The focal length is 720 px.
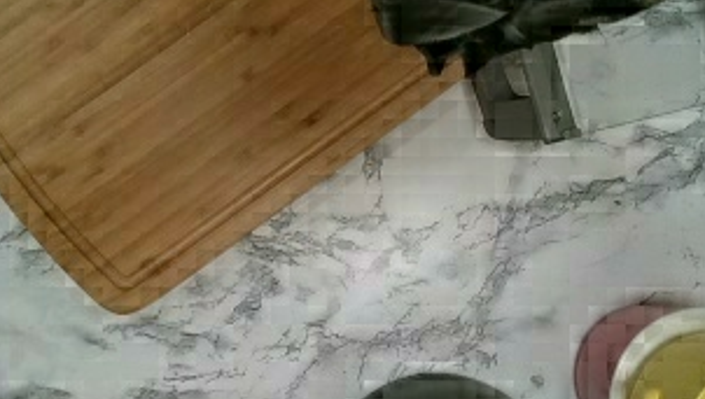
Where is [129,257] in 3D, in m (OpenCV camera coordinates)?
(-0.151, 0.040, 0.485)

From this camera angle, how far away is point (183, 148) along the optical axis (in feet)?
1.600

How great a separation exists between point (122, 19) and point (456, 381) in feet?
1.098

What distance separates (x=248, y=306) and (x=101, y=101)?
0.174 meters

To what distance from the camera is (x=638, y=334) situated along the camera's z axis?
1.376ft

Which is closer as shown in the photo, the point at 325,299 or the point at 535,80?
the point at 535,80

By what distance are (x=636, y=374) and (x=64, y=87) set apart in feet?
1.327

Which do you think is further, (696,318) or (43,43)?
(43,43)

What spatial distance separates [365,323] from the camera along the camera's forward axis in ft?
1.637

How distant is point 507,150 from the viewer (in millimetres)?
505

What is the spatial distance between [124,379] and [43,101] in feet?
0.655

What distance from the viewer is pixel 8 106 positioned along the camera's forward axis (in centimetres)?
48.8

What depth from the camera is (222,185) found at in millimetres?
486

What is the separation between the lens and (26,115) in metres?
0.488

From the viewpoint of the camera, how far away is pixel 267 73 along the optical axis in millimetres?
489

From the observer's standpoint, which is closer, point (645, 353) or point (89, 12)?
point (645, 353)

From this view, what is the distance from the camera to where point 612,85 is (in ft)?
1.665

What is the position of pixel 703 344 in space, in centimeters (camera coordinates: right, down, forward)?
(18.4, 7.6, 38.7)

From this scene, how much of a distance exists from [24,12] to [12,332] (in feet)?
0.726

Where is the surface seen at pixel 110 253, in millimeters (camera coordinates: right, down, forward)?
(-164, 36, 485)

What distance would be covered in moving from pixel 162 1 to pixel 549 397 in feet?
1.243
